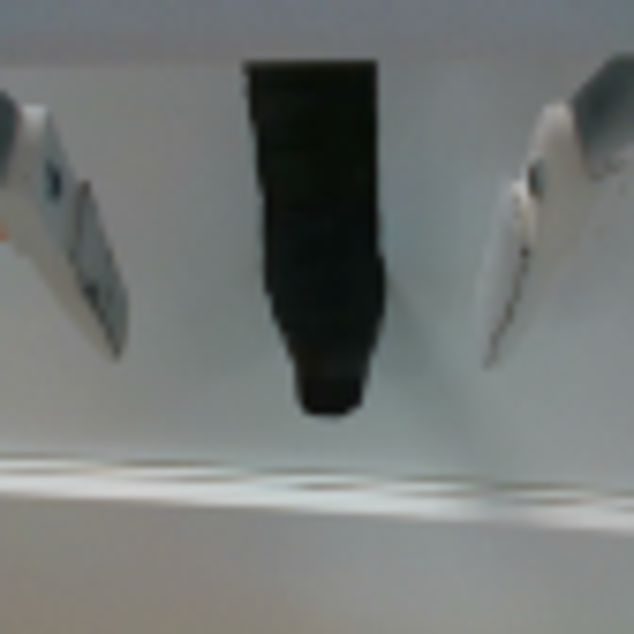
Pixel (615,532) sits 337 millimetres from the camera.
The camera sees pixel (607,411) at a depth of 313 millimetres.
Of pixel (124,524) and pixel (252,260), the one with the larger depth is pixel (124,524).
